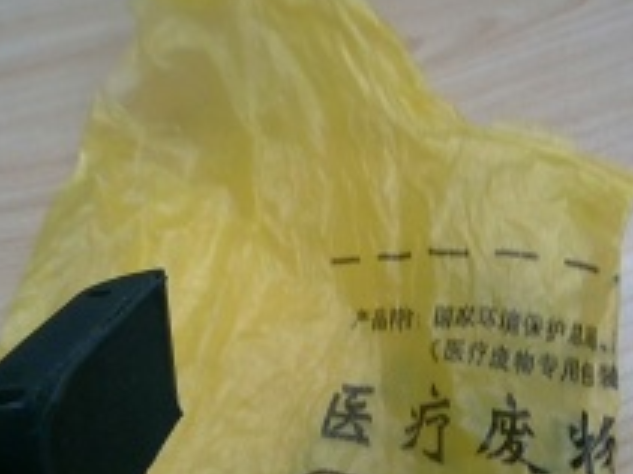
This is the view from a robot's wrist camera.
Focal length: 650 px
- The bag at x=385, y=406 is less than 0.069m from camera, true? (Y/N)
- N.
- Work out how far the spot at pixel x=409, y=19 is from the camera's viewpoint. In m, please.
- 0.27m.
- Work out how far the bag at x=385, y=406 is from the spot at pixel x=103, y=205. In m, please.
- 0.10m.
- How far away from the viewer does the spot at pixel x=340, y=409 sit (m)?
- 0.15m.
- The spot at pixel x=196, y=349 is how far from the spot at pixel x=334, y=283 (m)?
- 0.04m.
- How far does the spot at pixel x=46, y=301 lie from the point of view of this shot (m)?
- 0.18m.
